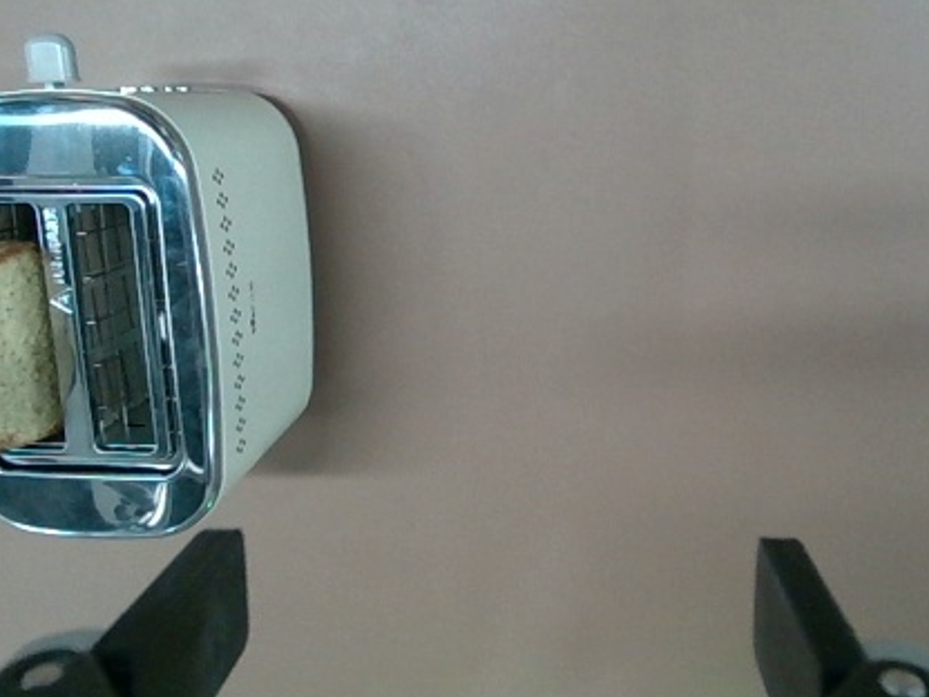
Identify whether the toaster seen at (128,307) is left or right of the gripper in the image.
Left
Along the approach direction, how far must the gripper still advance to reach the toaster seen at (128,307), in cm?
About 30.6 cm
